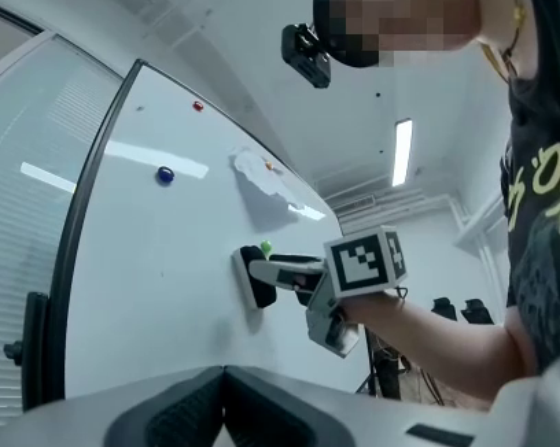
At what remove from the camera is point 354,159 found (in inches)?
157.87

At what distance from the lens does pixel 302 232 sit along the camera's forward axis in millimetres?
697

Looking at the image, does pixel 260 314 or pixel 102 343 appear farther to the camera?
pixel 260 314

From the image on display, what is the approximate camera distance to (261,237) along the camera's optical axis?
470 mm

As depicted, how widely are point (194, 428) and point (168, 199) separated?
30.6 centimetres

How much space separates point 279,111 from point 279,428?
3478 mm

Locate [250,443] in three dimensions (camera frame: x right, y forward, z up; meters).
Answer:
(-0.006, 0.062, -0.099)

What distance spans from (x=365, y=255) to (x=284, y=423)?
191mm

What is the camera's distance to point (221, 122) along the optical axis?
576 millimetres

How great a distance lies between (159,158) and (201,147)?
0.131m

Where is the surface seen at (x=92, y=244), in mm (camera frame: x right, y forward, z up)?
(-206, 170, -15)

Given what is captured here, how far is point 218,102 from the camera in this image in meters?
2.725

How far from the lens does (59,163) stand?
656mm

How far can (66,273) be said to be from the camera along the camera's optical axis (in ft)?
0.436

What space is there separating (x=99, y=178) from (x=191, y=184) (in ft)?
0.537

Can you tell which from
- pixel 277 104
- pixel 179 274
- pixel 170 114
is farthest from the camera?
pixel 277 104

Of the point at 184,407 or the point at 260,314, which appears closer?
the point at 184,407

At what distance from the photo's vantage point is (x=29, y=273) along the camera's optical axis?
39.9 centimetres

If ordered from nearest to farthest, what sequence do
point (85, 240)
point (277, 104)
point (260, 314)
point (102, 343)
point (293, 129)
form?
point (102, 343)
point (85, 240)
point (260, 314)
point (277, 104)
point (293, 129)

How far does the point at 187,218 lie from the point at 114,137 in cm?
17.9

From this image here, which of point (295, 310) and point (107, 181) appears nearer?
point (107, 181)

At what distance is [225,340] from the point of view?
0.874ft

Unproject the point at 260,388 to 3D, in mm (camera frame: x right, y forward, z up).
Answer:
(-5, 70, -68)
